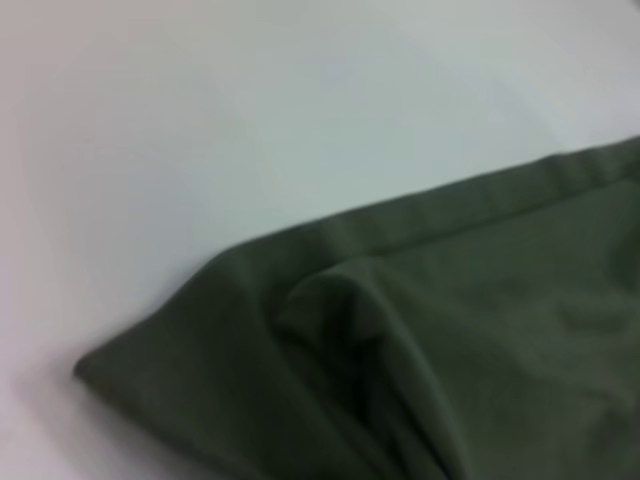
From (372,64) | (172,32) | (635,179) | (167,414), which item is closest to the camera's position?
(167,414)

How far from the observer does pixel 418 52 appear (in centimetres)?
42.4

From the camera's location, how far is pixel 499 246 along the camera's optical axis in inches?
13.50

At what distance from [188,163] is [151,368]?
0.099m

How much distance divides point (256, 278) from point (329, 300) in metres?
0.031

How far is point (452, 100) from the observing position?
1.346 feet

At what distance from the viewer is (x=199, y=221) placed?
0.831 feet

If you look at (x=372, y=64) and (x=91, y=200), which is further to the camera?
(x=372, y=64)

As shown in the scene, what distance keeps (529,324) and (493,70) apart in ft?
0.756

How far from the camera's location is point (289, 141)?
1.013 feet

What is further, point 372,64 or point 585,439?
point 372,64

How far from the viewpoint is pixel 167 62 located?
298 millimetres

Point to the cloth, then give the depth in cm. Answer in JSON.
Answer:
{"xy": [429, 339], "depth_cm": 27.5}

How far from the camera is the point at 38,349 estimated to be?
19.5cm

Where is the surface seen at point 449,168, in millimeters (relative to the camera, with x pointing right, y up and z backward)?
(81, 45, -362)

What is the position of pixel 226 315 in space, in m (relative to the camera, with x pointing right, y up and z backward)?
(-0.033, -0.027, -0.231)

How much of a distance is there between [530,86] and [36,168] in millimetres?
382

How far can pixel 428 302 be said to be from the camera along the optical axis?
288 millimetres
